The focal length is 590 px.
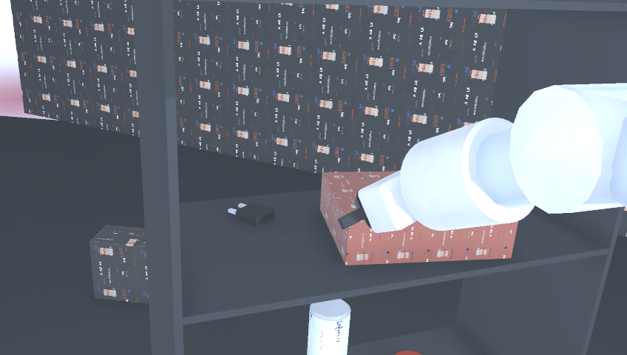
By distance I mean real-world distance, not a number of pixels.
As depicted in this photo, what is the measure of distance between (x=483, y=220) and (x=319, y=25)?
311.9 centimetres

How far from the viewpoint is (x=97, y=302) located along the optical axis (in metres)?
2.22

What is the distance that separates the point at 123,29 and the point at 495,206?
3960mm

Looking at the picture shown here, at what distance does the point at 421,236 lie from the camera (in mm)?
695

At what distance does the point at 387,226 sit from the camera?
42.3 cm

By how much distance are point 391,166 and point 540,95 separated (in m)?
3.16

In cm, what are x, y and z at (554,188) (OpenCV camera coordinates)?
(12.2, 0.5, 29.7)

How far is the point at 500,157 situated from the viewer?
0.34 m

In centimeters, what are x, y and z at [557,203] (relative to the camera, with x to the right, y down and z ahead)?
(12.3, 1.3, 29.6)

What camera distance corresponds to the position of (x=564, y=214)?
0.84m

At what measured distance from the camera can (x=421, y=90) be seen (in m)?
3.23

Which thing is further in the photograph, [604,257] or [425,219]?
[604,257]

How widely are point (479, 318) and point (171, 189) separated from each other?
0.72m

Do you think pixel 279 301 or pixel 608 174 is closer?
pixel 608 174

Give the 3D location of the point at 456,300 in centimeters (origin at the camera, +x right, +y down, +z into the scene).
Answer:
(57.8, 49.7, 236.9)

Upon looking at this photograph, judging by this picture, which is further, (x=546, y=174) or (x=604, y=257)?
(x=604, y=257)

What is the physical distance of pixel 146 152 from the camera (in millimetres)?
704

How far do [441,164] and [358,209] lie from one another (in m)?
0.09

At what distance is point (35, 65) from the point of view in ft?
14.32

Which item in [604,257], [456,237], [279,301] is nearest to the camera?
[279,301]

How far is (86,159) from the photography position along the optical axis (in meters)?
3.67

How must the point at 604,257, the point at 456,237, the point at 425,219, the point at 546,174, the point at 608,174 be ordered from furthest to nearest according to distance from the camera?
the point at 604,257 > the point at 456,237 > the point at 425,219 > the point at 546,174 > the point at 608,174

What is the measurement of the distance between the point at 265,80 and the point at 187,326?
1.88 meters
